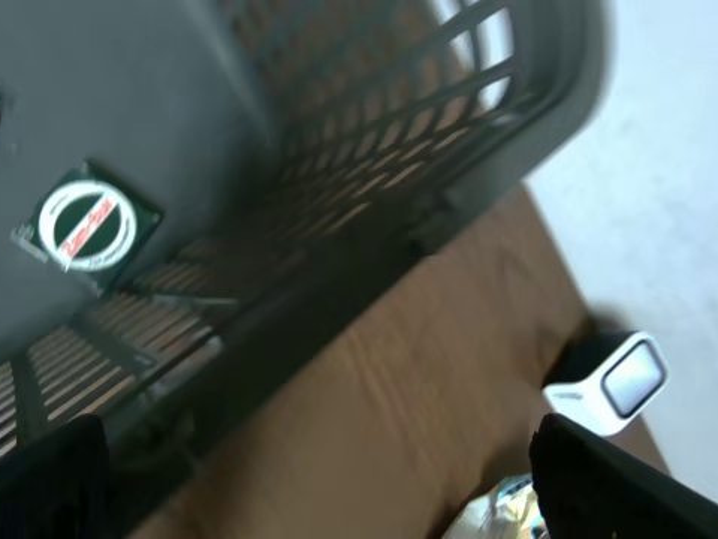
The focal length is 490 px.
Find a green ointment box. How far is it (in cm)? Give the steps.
Position in the image: (91, 225)
Edge pixels: (45, 197), (132, 258)
Size in pixels = sqrt((132 - 45)**2 + (258 - 197)**2) = 106 px
Actual size ~ 6.3 cm
Distance = focal length * actual size / size in pixels = 490 * 6.3 / 106 = 29.1 cm
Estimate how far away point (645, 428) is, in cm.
68.9
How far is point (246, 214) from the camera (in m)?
0.349
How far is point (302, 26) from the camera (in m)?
0.329
